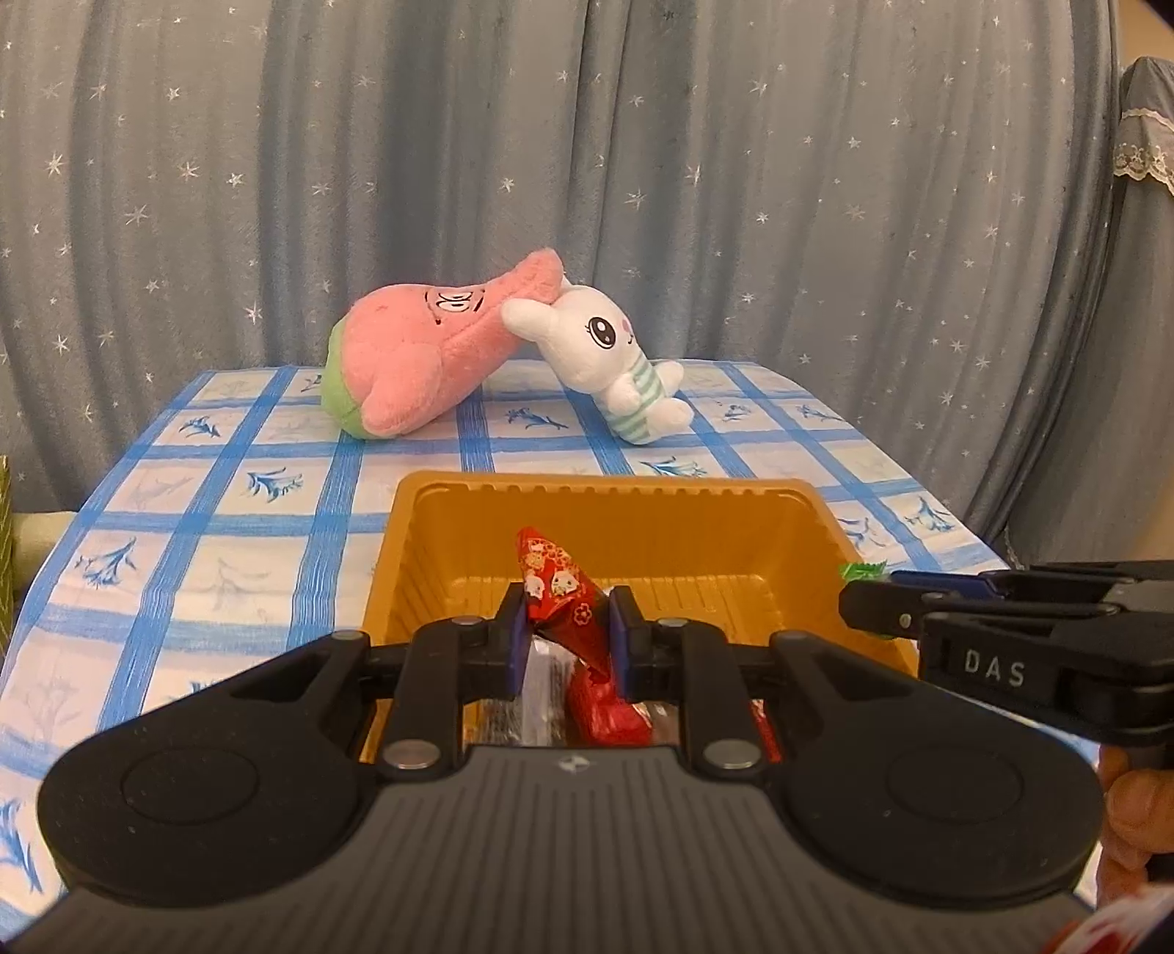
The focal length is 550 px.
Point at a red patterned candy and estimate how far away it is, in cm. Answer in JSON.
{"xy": [562, 595], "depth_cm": 14.1}
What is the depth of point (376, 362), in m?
0.422
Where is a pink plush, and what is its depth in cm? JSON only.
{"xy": [434, 353], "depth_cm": 43.6}
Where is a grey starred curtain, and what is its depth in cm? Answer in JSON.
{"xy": [661, 184], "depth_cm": 62.9}
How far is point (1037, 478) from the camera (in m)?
1.003
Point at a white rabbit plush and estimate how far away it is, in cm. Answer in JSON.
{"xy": [610, 360], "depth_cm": 45.4}
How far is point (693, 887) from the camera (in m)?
0.039
